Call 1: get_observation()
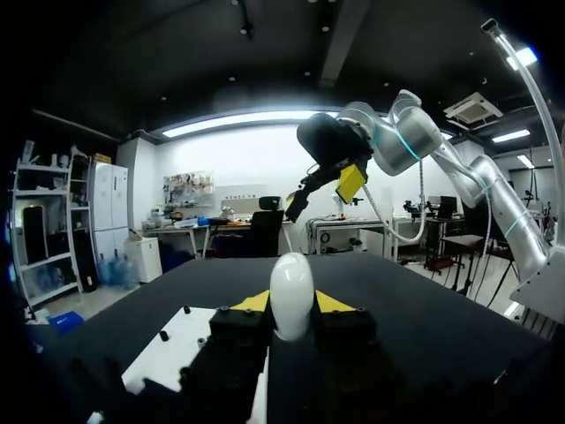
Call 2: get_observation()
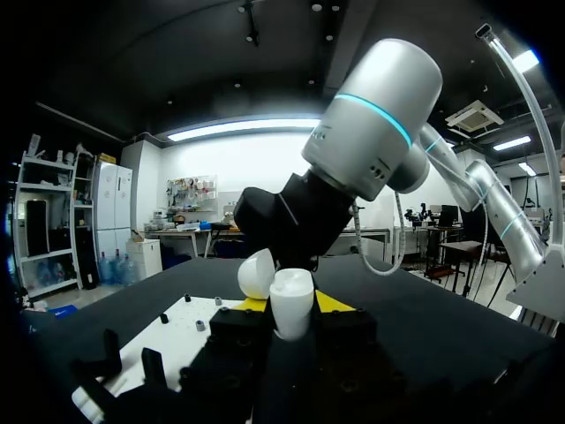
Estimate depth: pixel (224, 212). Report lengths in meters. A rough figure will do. About 3.1 meters.
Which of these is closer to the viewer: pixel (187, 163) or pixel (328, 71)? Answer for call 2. It looks like pixel (328, 71) is nearer.
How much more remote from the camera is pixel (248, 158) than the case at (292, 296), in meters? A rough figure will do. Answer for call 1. It's 3.0 meters farther away.
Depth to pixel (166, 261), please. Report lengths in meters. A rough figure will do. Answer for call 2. 2.4 meters.
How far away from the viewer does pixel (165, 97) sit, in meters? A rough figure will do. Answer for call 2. About 2.3 meters from the camera.
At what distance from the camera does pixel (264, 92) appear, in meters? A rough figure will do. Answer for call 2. It's about 2.7 meters away.
